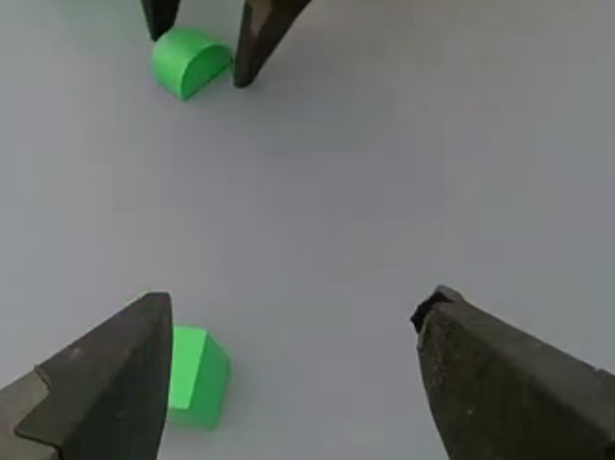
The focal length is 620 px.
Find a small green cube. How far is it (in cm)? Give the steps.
Position in the image: (195, 377)
Opposite edges: (196, 426), (203, 328)
Size in pixels = √((203 - 196)² + (426 - 328)²) = 98 px
Physical size ≈ 3.7 cm
Depth = focal length · physical size / size in pixels = 620 · 3.7 / 98 = 23.4 cm
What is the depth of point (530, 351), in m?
0.080
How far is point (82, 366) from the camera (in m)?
0.076
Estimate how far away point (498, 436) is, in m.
0.078
